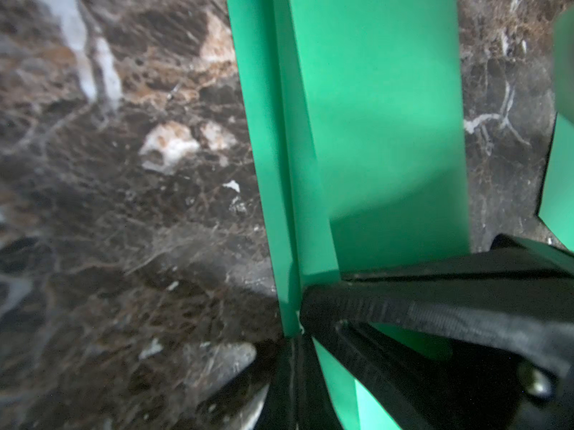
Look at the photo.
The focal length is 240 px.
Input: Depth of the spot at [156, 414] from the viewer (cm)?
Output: It's roughly 7.6 cm from the lens.
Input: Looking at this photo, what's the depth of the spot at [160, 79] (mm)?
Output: Its depth is about 70 mm.
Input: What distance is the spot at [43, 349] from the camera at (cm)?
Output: That's 6.4 cm.
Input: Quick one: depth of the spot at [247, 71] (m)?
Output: 0.080 m, roughly.
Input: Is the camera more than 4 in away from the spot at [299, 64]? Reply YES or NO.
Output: NO.
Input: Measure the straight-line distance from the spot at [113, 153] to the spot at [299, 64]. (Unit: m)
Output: 0.063 m
